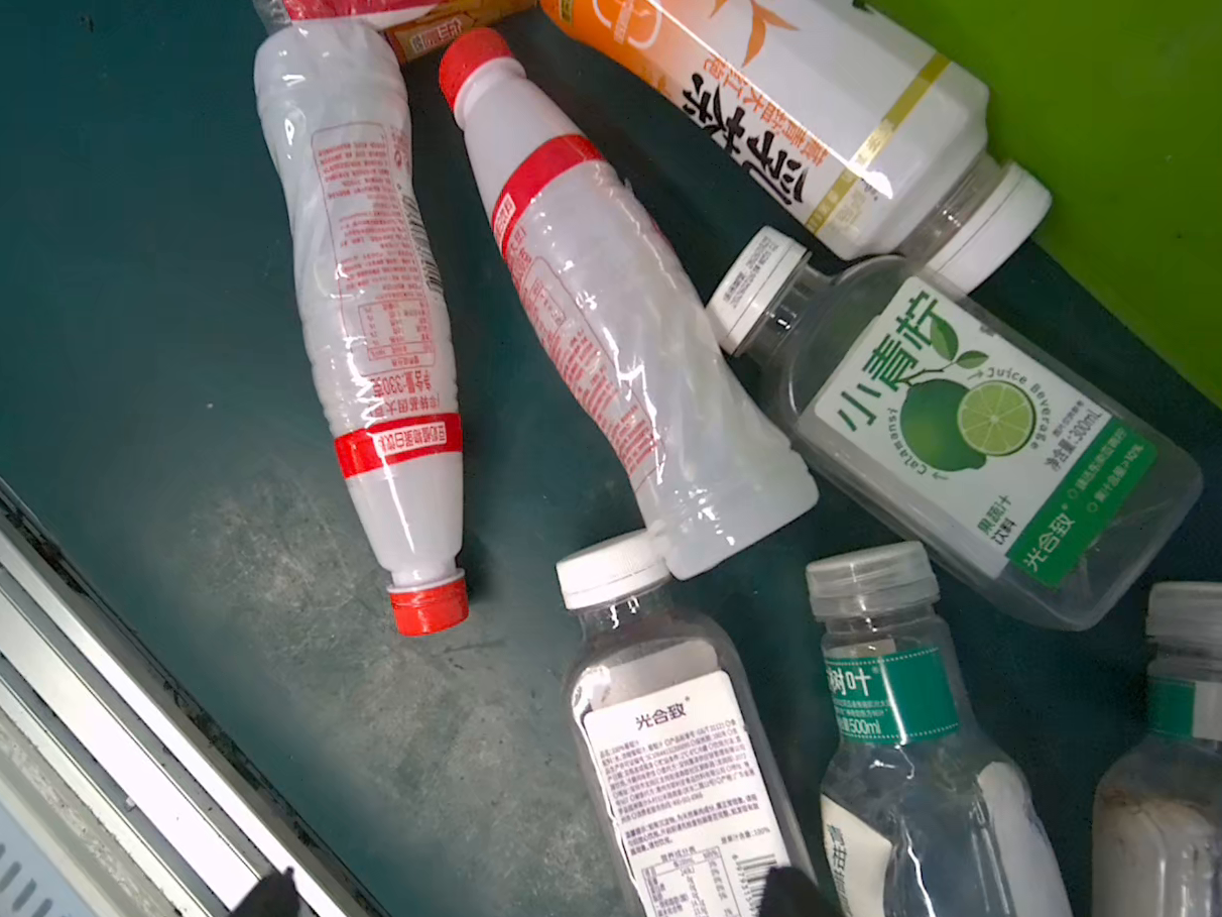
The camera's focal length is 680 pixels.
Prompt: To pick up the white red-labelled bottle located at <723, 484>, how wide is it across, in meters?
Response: 0.050m

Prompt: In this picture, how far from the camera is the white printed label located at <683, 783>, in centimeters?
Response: 23.5cm

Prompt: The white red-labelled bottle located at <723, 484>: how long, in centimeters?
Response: 20.1cm

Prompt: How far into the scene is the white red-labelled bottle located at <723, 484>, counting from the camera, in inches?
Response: 8.4in

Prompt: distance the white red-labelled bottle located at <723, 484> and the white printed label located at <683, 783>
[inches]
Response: 3.9in

